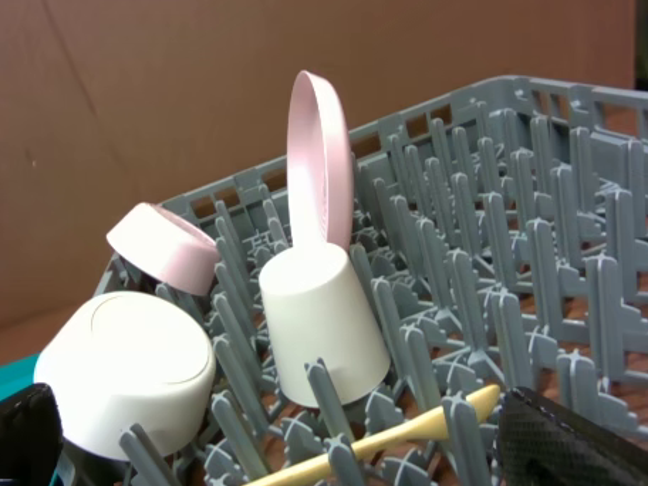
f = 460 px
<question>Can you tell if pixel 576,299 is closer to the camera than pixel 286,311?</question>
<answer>no</answer>
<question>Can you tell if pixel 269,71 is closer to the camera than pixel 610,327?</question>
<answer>no</answer>
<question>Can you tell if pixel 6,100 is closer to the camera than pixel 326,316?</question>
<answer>no</answer>
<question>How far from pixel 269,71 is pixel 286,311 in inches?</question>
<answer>14.4 in</answer>
